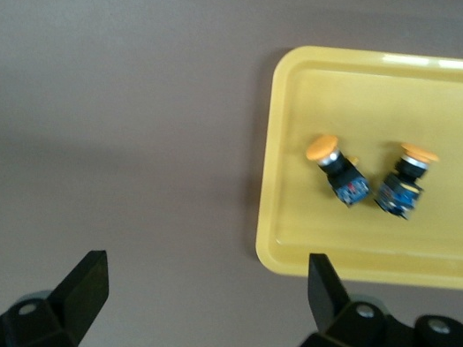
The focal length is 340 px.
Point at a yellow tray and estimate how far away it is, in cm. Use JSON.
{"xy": [294, 223], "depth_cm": 42.3}
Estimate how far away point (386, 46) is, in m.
0.37
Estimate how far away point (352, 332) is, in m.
0.10
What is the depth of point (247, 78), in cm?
38.5
